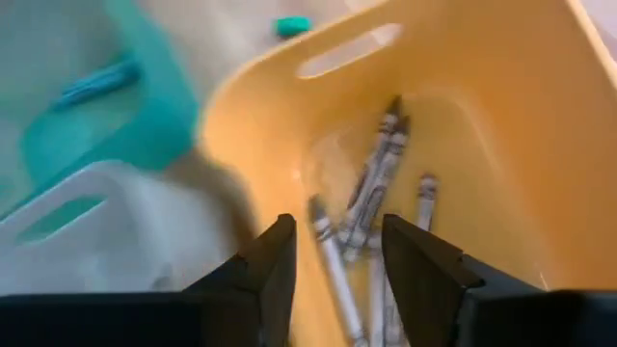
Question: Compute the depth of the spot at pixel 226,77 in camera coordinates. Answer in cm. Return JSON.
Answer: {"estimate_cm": 21.4}

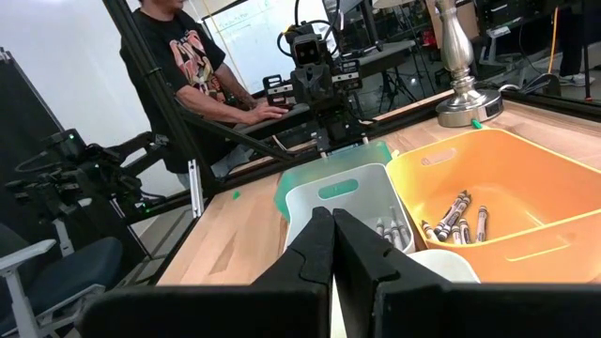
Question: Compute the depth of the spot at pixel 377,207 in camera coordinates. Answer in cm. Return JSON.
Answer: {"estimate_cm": 41.9}

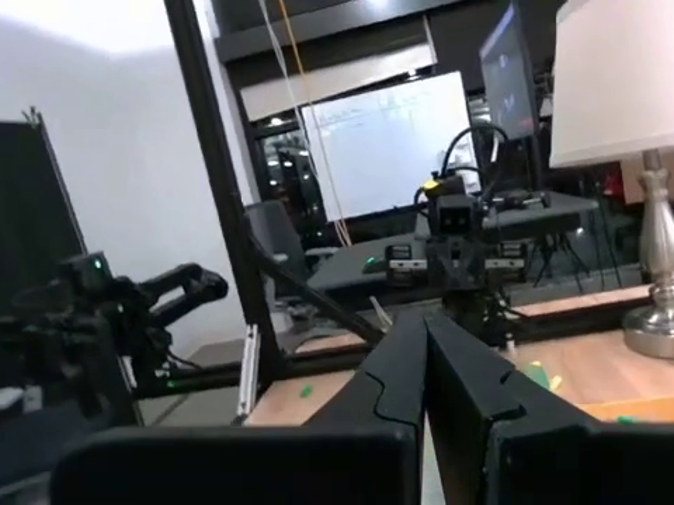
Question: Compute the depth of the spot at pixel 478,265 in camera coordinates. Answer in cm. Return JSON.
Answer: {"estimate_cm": 55.8}

